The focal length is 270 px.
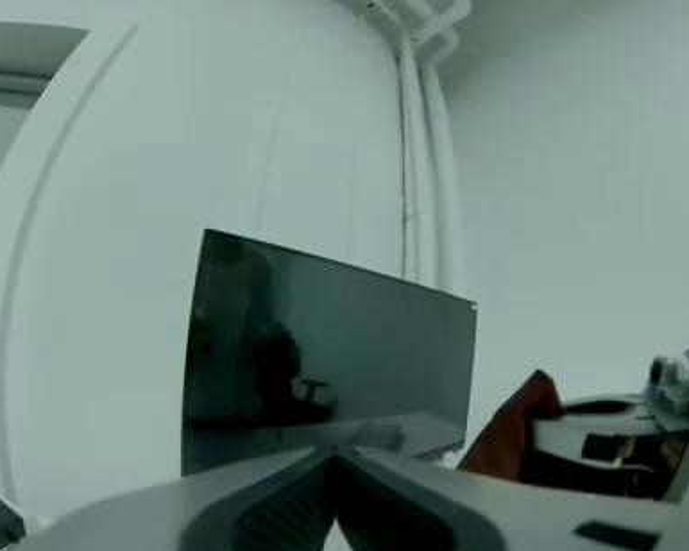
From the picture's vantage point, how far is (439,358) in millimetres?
535

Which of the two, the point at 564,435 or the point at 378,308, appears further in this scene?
the point at 378,308

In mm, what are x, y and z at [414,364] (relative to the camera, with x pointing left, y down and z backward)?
(-135, 168, -491)

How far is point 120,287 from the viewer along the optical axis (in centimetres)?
41.8

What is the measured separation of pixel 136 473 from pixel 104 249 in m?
0.43

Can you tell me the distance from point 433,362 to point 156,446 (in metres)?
0.58

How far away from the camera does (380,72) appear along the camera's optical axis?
113.6cm

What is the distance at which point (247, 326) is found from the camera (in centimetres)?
33.2

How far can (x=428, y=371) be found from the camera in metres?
0.51

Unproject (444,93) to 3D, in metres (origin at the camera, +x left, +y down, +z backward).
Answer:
(-0.611, -1.130, -1.497)

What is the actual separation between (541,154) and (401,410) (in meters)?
1.19

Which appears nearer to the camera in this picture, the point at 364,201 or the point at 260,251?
the point at 260,251

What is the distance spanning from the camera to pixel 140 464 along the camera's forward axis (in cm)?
35.3

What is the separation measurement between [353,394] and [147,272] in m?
0.45

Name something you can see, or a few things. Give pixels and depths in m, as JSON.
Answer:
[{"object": "monitor", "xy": [319, 365], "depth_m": 0.380}, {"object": "cloth", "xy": [518, 426], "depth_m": 0.164}]

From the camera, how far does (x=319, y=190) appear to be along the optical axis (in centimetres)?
76.3

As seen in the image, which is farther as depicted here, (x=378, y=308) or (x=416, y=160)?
(x=416, y=160)

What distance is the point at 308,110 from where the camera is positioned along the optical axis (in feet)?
2.65
